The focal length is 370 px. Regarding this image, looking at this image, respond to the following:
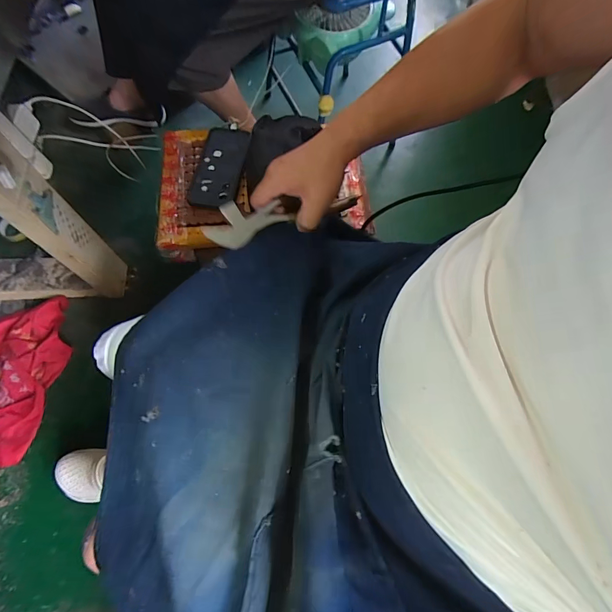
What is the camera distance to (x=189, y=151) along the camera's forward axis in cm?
66.2

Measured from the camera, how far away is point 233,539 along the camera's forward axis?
352 millimetres

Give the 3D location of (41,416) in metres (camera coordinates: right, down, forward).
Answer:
(-0.672, 0.282, 0.935)

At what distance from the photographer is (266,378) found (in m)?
0.39

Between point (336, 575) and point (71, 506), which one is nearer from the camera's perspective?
point (336, 575)

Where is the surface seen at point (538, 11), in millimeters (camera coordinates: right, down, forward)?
(184, -234, 291)

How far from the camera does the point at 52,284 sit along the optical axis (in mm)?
966

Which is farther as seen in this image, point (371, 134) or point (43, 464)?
point (43, 464)

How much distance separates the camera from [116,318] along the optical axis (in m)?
1.05

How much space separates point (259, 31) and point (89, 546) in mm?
1082

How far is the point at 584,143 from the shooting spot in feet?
0.68

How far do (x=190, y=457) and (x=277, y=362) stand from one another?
0.13 metres

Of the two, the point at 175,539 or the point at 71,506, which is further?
the point at 71,506

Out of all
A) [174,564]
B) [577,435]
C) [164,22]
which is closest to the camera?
[577,435]

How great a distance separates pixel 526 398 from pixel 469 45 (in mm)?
324

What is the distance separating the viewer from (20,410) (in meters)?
0.93

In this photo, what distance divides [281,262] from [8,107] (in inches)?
23.03

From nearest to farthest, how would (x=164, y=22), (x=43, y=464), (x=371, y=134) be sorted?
(x=371, y=134) < (x=164, y=22) < (x=43, y=464)

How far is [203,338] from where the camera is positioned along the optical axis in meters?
0.41

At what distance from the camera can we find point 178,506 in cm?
36.0

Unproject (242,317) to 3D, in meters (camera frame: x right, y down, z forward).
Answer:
(-0.073, 0.013, 0.417)

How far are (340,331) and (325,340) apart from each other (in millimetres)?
26

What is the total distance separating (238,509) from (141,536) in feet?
0.37
